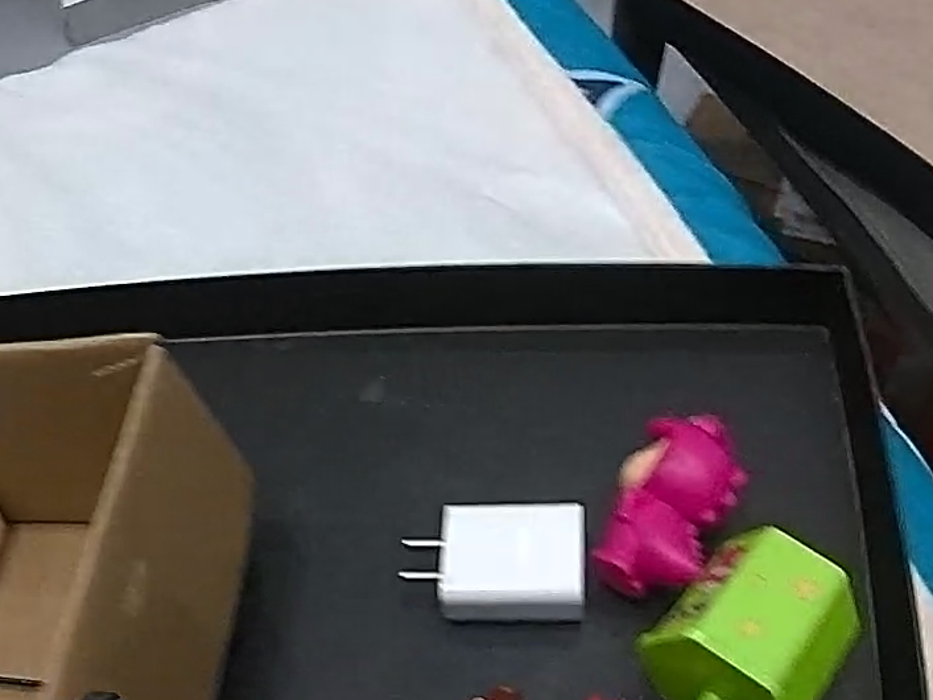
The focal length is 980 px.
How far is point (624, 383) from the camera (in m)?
0.385
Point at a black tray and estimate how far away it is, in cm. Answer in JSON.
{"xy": [614, 342], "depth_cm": 39.6}
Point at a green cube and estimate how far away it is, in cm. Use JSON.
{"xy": [750, 638], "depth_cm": 26.9}
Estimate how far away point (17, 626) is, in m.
0.352
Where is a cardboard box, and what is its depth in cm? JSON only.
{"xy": [139, 555], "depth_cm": 26.3}
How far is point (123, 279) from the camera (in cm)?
47.2
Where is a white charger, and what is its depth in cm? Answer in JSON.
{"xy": [511, 561], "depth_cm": 32.7}
